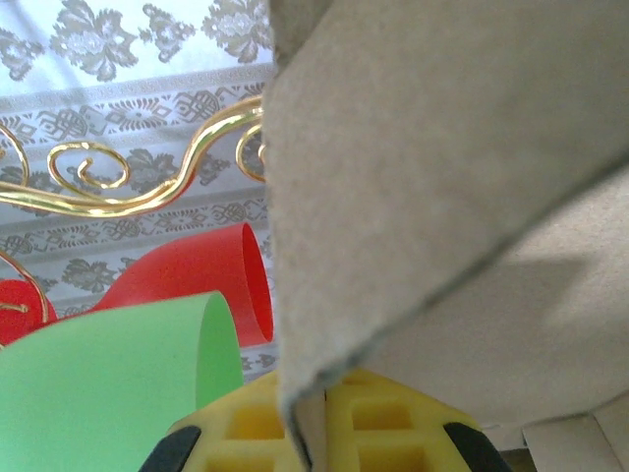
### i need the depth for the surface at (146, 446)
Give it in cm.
10.0 cm

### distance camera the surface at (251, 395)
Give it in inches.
2.9 in

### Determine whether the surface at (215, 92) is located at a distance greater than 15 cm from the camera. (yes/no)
yes

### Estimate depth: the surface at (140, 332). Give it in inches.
4.6 in

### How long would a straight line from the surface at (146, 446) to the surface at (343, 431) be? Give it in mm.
66 mm

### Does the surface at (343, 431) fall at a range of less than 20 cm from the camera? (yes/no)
yes

